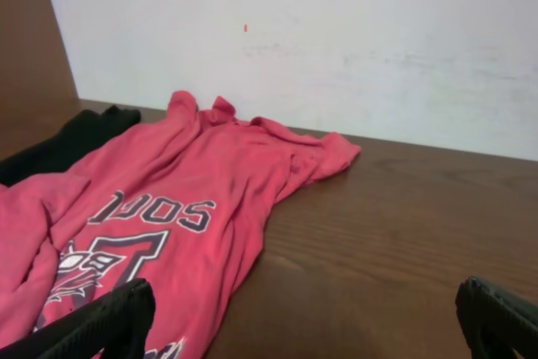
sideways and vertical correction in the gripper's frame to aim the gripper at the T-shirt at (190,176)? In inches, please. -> 5.6 in left, 3.8 in down
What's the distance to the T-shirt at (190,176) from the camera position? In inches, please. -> 15.6 in
